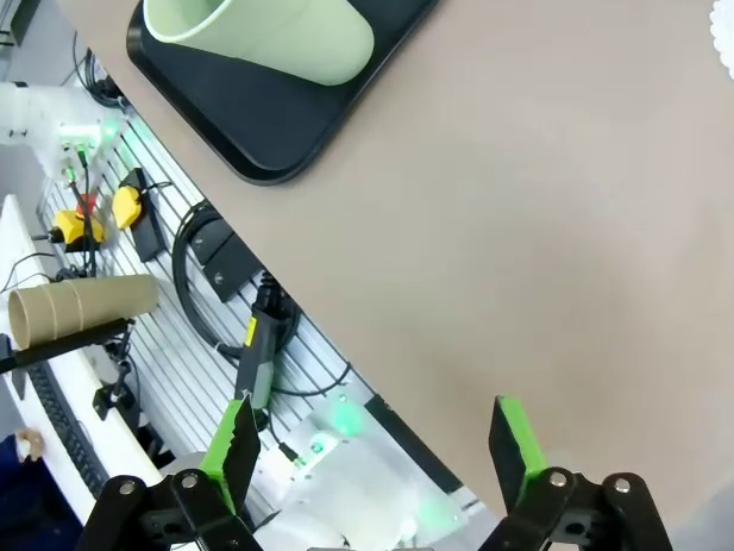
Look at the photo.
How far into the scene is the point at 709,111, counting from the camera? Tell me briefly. 21.0 cm, roughly.
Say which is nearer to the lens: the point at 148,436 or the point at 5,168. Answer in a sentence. That's the point at 148,436.
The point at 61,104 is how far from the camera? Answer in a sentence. I'd say 57.3 cm.
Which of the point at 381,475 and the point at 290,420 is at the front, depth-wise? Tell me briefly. the point at 381,475
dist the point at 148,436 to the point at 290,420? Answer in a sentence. I'd say 37.2 cm.
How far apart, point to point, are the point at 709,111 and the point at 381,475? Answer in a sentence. The distance is about 48.4 cm.
